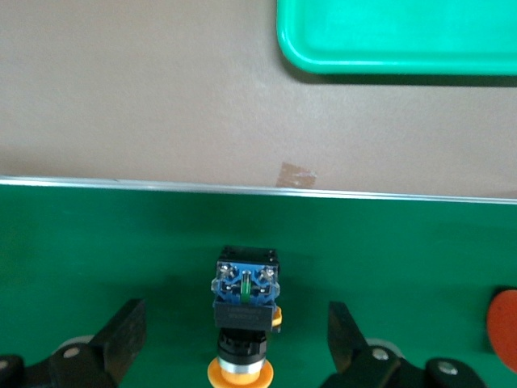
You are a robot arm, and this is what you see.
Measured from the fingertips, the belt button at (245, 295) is 20 mm away.
